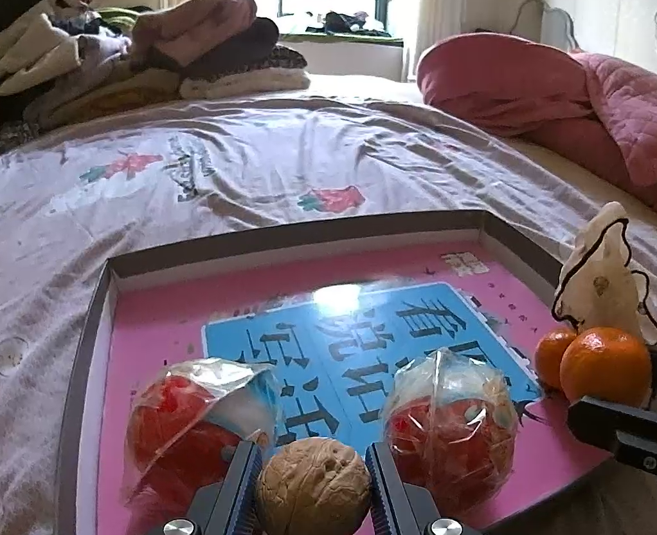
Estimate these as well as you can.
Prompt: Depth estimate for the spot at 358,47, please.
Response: It's 261.0 cm away.

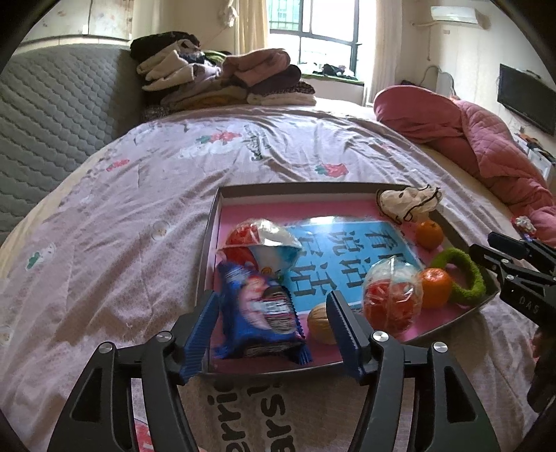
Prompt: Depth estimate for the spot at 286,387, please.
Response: It's 12.5 cm away.

